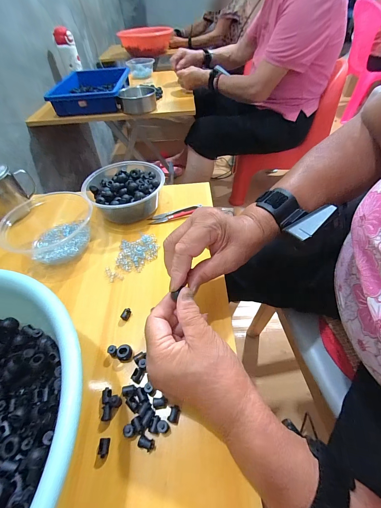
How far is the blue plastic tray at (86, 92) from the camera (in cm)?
89.8
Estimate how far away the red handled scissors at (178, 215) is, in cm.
43.2
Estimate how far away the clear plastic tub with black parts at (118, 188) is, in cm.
43.7
